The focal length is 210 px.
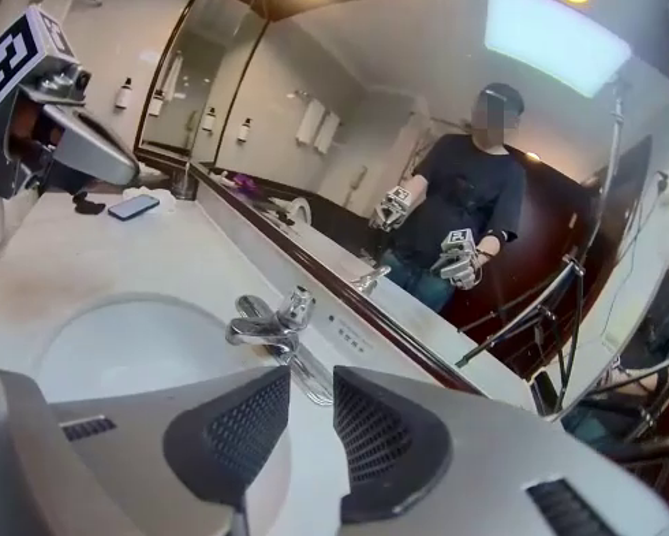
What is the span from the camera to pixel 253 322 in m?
0.26

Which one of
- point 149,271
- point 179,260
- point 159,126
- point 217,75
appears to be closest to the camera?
point 149,271

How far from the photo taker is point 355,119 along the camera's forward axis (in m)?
1.73

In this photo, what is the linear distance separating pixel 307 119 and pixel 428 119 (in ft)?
3.91

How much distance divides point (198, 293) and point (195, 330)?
0.08 m

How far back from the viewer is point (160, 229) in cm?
46.3

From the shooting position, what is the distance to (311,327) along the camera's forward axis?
0.43 m

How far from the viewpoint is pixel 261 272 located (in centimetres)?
51.1

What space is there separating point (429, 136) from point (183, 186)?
213.3cm

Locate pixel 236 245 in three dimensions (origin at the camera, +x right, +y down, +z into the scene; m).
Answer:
(-0.291, -0.066, 0.571)

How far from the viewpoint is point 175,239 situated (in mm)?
459

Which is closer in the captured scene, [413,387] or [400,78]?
[413,387]

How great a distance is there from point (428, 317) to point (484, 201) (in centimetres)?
53.5

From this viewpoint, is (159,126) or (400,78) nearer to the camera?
(159,126)

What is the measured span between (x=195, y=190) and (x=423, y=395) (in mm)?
978

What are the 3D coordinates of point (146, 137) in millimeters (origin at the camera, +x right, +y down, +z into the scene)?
(-1412, -991, 1024)

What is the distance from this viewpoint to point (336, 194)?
196.1 centimetres

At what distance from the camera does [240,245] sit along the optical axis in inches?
21.90

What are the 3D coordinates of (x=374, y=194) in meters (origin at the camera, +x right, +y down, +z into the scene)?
(0.384, -0.680, 1.856)

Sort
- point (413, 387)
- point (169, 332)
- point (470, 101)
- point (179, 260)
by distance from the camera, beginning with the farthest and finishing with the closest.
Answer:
point (470, 101), point (179, 260), point (169, 332), point (413, 387)

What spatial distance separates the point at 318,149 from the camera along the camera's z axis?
5.419ft

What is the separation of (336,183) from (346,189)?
12.1 cm

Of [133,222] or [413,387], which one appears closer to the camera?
[413,387]
